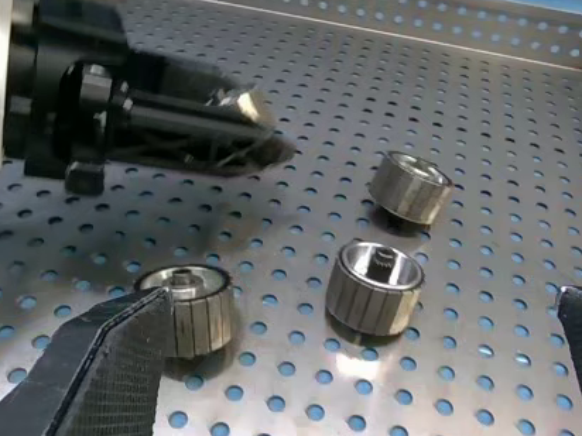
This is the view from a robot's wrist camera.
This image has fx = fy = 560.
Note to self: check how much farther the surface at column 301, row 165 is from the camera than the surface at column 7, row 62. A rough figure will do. about 0.13 m
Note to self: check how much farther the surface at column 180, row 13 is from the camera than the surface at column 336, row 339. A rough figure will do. about 0.22 m
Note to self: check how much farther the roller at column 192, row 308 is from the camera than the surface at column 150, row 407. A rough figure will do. about 0.10 m
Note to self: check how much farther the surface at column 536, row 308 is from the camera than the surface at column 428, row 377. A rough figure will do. about 0.03 m
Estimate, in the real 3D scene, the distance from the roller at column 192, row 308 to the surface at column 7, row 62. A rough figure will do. about 0.10 m
